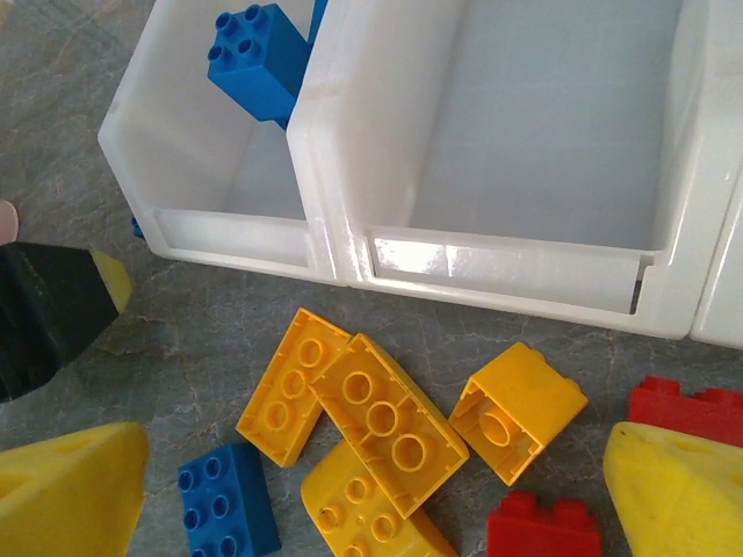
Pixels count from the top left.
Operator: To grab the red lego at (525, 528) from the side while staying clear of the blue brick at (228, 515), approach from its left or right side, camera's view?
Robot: right
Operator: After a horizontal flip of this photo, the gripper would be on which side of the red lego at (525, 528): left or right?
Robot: right
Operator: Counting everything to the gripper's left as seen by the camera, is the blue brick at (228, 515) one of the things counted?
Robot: yes
